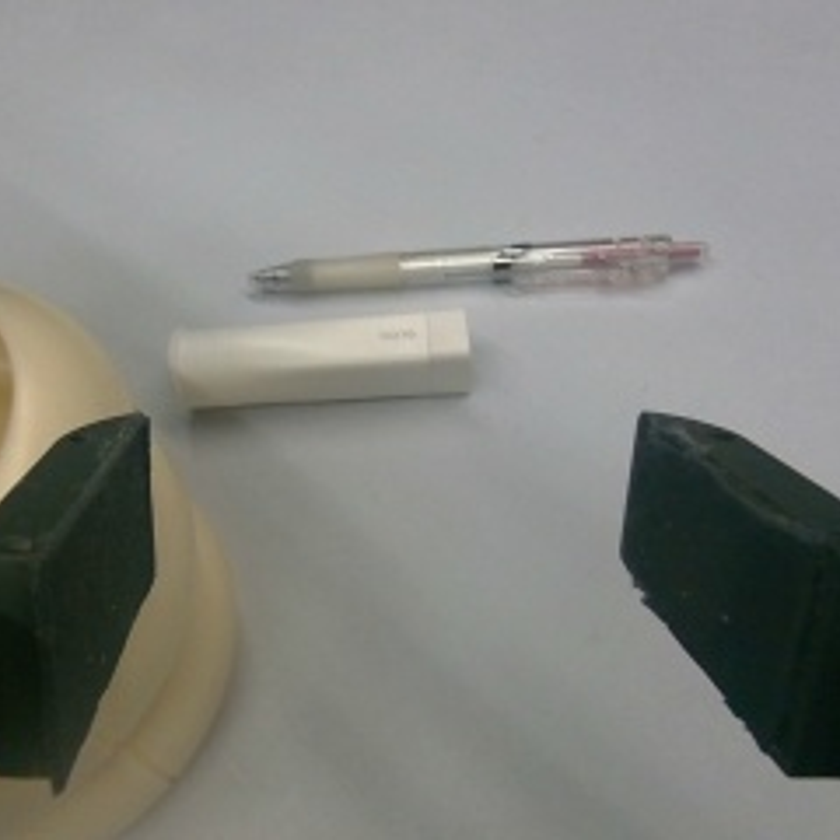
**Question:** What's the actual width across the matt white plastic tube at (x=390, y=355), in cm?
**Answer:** roughly 2 cm

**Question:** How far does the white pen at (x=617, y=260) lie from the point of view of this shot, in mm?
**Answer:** roughly 240 mm

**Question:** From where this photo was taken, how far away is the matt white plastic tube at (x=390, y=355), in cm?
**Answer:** roughly 22 cm

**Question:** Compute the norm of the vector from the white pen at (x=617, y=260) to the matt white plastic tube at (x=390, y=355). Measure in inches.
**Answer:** roughly 3 in

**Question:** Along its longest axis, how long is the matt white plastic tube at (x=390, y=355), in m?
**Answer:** roughly 0.09 m

